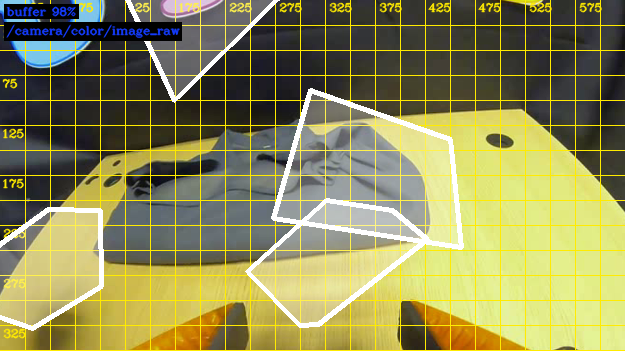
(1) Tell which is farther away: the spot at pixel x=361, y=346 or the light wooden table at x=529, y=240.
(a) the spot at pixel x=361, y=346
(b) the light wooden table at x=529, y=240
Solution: (b)
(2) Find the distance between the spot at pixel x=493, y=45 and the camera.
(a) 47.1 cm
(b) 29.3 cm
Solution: (a)
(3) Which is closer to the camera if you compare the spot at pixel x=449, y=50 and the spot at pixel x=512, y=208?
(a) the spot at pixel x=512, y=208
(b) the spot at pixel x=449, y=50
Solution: (a)
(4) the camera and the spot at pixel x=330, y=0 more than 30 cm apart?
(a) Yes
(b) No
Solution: (a)
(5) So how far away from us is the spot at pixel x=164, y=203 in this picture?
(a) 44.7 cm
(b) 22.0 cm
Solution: (a)
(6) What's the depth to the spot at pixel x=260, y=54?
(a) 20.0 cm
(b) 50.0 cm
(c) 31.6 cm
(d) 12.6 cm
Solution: (b)
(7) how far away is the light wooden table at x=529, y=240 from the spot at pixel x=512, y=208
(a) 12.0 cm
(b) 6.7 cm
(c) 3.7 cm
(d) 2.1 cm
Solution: (b)
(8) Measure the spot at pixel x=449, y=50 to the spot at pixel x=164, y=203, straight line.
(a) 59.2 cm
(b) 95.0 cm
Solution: (a)
